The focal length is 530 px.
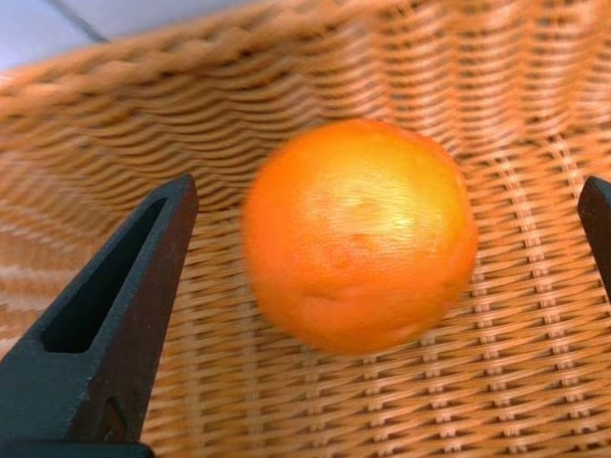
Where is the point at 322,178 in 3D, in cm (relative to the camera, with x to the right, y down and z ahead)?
(0.5, -1.3, 14.0)

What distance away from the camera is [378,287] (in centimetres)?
13.8

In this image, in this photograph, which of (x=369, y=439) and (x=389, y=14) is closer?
(x=389, y=14)

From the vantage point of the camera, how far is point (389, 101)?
17.4cm

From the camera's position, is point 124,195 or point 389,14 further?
point 124,195

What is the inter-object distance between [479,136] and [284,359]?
0.115 m

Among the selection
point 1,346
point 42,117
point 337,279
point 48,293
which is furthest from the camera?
point 48,293

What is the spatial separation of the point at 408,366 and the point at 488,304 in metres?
0.038

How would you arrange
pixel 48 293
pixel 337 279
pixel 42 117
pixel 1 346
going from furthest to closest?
pixel 48 293
pixel 1 346
pixel 42 117
pixel 337 279

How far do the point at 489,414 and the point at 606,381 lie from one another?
44mm

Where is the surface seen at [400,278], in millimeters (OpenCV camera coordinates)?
(25, 13, 138)

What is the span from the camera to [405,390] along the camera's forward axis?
0.197m

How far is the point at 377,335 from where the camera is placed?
14.4 centimetres

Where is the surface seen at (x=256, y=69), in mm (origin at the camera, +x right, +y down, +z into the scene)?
(-14, -47, 155)

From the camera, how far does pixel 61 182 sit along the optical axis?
0.193m

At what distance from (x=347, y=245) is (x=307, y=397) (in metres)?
0.091

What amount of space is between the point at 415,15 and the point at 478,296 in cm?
10.7

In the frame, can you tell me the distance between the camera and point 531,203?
0.197 meters

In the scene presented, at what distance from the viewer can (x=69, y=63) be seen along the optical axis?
6.07 inches

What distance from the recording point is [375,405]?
0.199 meters

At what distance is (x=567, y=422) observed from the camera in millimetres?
184

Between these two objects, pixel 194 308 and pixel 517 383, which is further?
pixel 194 308

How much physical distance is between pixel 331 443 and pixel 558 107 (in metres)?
0.151
